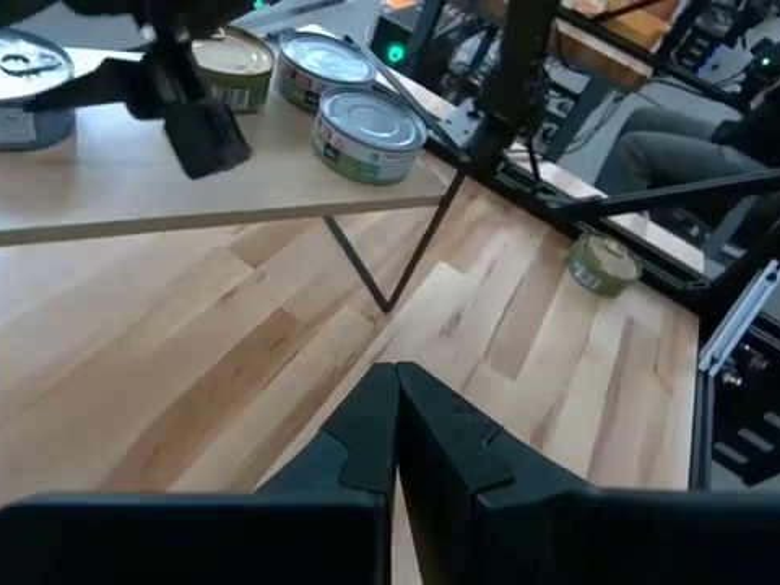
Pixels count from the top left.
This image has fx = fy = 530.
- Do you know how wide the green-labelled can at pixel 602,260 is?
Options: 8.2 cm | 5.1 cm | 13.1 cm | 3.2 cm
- 8.2 cm
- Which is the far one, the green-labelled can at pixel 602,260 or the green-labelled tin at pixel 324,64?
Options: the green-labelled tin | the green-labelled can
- the green-labelled can
